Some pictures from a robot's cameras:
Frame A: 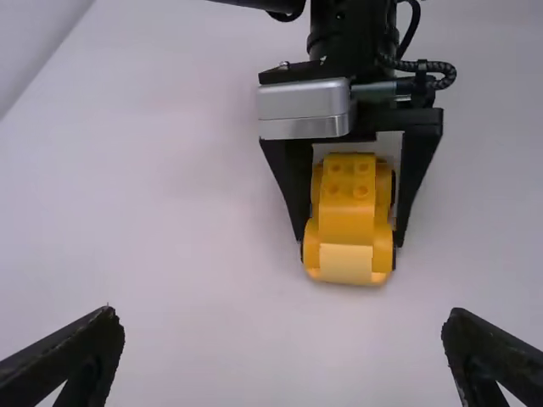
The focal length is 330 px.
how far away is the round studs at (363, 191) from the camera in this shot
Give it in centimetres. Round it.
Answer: ~19 cm
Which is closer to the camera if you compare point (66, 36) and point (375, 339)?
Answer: point (375, 339)
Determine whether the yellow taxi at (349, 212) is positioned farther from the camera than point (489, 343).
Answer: yes
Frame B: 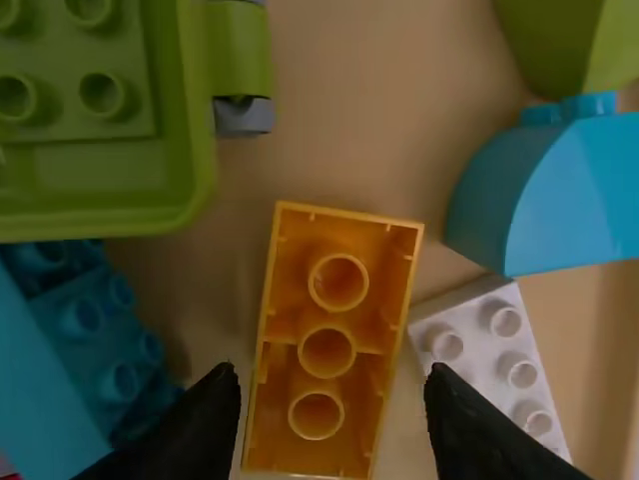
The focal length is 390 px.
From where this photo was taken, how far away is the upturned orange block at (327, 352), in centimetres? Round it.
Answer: ~9 cm
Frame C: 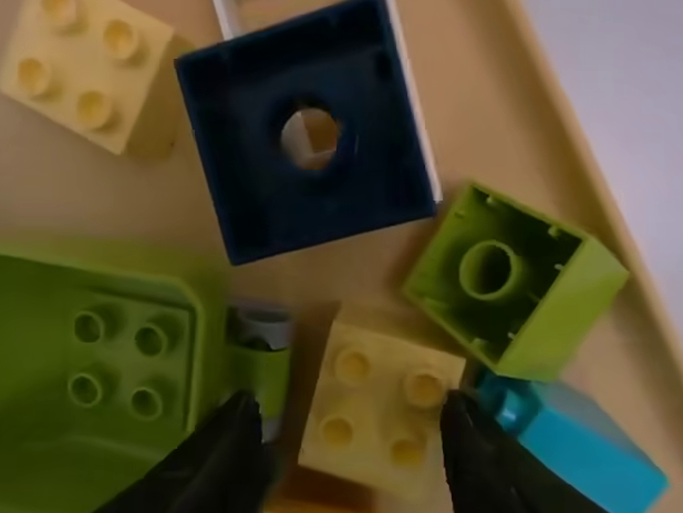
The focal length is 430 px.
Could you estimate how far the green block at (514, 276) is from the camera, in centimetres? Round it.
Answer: ~9 cm
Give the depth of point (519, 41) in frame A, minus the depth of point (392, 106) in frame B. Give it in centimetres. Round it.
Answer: 20 cm
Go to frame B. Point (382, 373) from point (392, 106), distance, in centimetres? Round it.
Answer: ~6 cm
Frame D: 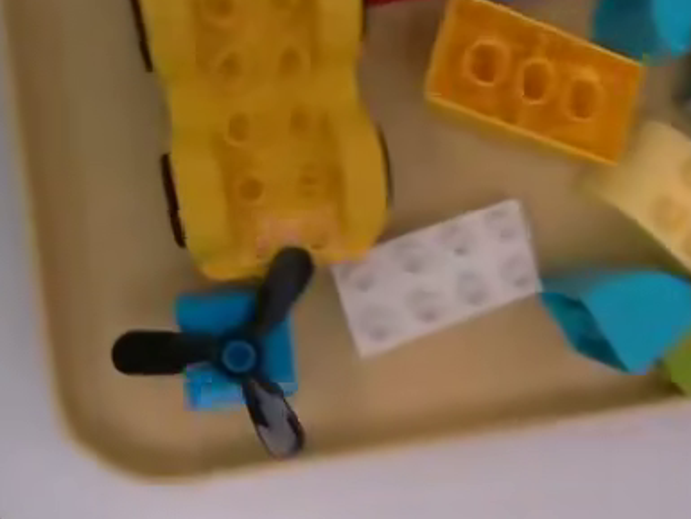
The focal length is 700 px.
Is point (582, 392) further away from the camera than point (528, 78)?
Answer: yes
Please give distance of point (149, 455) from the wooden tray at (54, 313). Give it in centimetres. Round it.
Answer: ~5 cm
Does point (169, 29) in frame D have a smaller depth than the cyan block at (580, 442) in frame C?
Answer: no
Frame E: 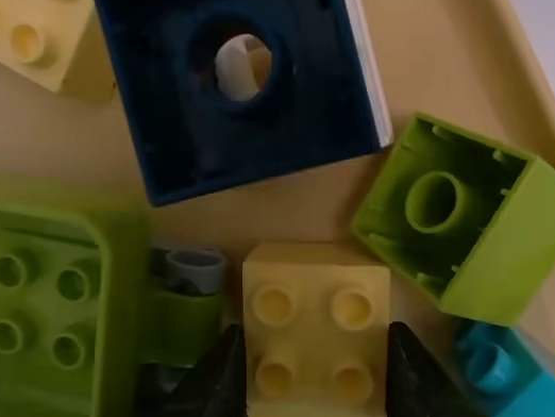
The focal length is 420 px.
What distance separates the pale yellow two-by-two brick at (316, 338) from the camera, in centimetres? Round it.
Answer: ~9 cm
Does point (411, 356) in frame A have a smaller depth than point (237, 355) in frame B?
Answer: no
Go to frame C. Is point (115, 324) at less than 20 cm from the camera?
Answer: yes
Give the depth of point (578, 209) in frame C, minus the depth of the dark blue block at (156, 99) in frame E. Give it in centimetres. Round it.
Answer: 4 cm
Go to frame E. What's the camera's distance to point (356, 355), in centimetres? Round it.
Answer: ~9 cm
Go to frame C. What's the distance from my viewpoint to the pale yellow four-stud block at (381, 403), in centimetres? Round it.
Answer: ~10 cm
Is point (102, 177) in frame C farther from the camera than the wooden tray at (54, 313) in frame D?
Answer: no
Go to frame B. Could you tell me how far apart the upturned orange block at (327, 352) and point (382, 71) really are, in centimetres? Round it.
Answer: ~7 cm
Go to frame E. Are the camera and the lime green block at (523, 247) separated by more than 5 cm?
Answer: yes
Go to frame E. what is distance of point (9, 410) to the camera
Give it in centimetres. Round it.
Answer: ~10 cm
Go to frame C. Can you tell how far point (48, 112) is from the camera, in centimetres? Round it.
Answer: ~11 cm
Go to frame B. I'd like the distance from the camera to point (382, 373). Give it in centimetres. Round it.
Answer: ~8 cm
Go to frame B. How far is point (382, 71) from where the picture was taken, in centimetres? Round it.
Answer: ~10 cm
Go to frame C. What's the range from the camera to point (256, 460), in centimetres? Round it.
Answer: ~9 cm
